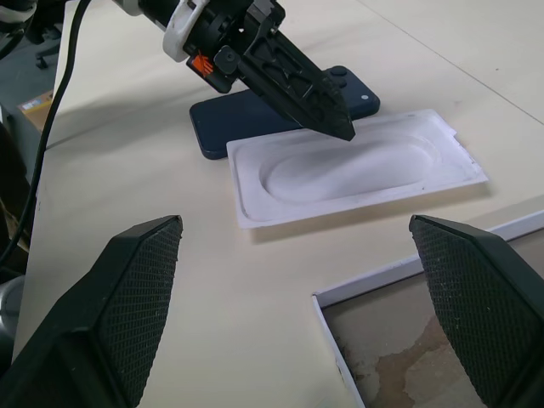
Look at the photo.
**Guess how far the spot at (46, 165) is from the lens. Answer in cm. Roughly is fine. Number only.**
29

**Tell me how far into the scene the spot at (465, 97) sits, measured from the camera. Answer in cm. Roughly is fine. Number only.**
29

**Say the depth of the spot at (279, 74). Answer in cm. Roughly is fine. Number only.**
19

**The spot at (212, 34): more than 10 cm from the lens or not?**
yes

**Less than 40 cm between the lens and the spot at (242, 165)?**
yes

